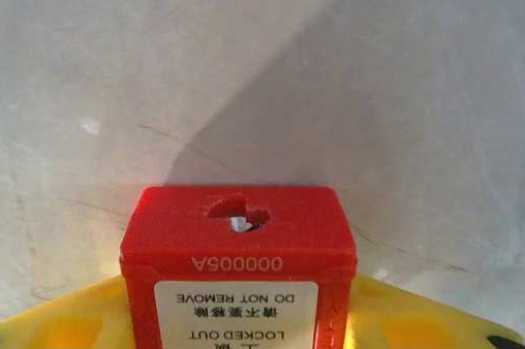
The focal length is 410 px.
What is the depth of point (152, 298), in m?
0.067
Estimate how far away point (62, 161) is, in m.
0.080
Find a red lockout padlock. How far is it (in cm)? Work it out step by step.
Position in the image: (239, 274)
Opposite edges: (127, 287), (349, 287)
Span in the image = 349 - 127 = 222 px
Actual span ~ 3.6 cm
Distance = focal length * actual span / span in the image = 410 * 3.6 / 222 = 6.6 cm
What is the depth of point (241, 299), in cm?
6.7
